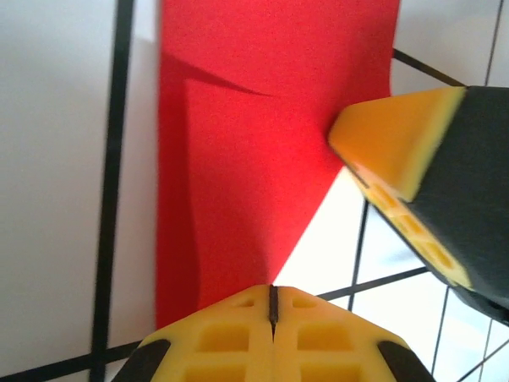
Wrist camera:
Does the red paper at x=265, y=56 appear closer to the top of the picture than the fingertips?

Yes.

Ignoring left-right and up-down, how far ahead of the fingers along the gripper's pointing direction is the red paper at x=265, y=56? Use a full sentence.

In the gripper's forward direction, the gap from the tips to the red paper at x=265, y=56 measures 3.5 centimeters.

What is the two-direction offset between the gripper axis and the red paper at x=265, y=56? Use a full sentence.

The in-plane displacement from the gripper axis to the red paper at x=265, y=56 amounts to 0.3 centimeters left and 6.2 centimeters up.

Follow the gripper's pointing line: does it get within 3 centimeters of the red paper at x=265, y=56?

No

